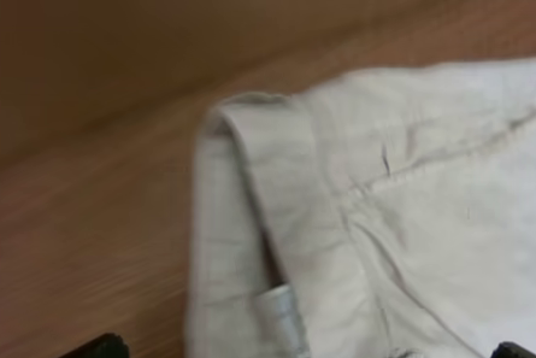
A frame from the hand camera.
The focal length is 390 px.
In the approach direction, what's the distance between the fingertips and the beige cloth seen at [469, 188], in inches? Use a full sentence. The forward offset of the beige cloth seen at [469, 188] from the gripper's fingertips along the gripper's pointing direction is 6.7 inches.
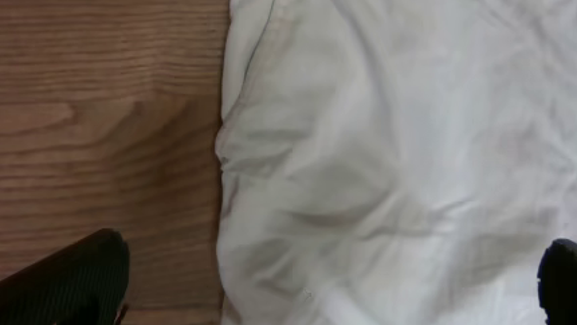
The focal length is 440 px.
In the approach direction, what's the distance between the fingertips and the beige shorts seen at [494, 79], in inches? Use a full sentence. The forward offset of the beige shorts seen at [494, 79] from the gripper's fingertips along the gripper's pointing direction is 7.5 inches.
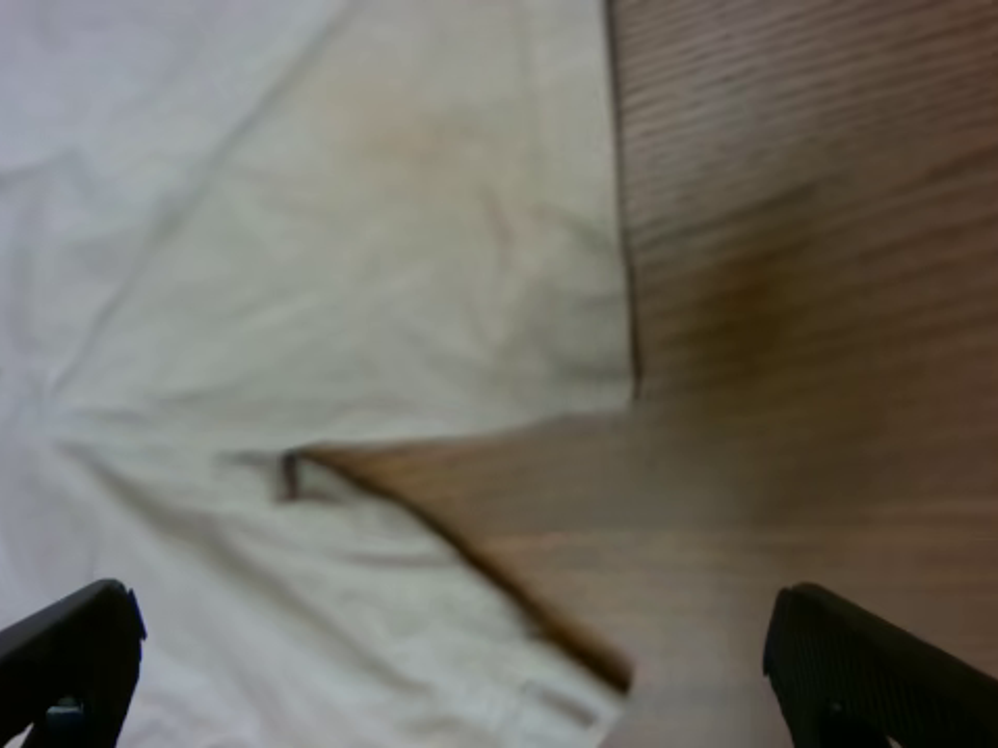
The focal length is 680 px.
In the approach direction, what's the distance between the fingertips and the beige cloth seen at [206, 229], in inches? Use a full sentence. The forward offset of the beige cloth seen at [206, 229] from the gripper's fingertips along the gripper's pointing direction is 9.6 inches.
